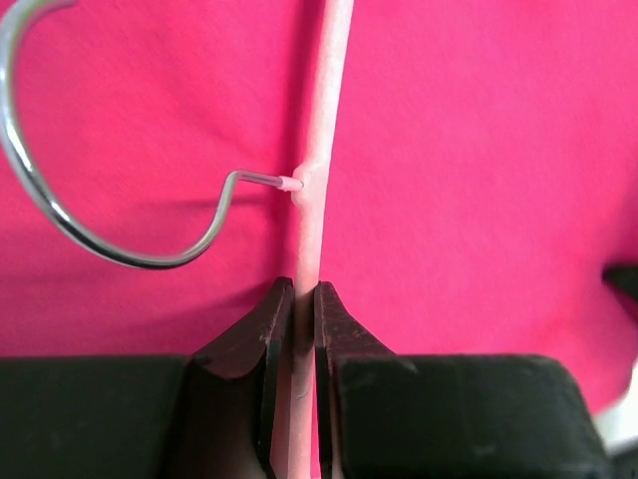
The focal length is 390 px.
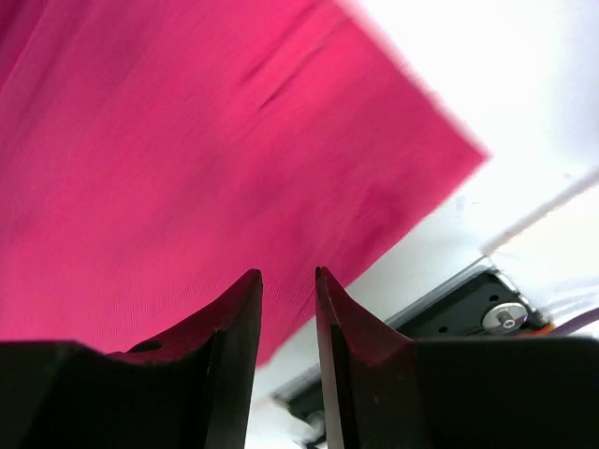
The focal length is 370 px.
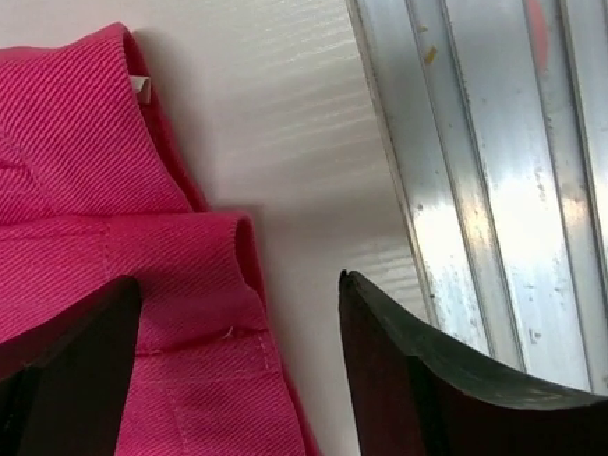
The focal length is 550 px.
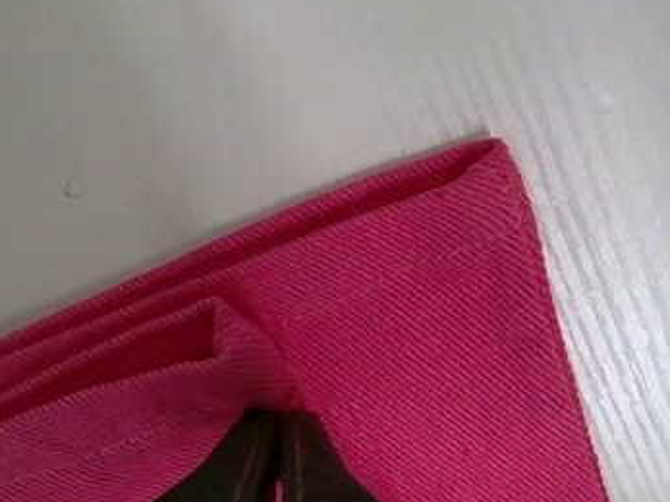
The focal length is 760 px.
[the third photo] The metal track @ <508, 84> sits 158 millimetres from the camera.
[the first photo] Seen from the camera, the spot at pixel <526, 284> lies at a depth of 215 millimetres.
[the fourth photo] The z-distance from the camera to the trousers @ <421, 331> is 153 millimetres.
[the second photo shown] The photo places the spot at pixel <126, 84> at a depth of 164 millimetres.
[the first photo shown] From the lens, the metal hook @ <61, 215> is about 110 millimetres away.
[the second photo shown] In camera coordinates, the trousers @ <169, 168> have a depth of 179 millimetres.
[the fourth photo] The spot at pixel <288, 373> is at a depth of 149 millimetres.
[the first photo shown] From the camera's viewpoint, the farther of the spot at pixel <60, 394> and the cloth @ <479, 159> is the cloth @ <479, 159>.
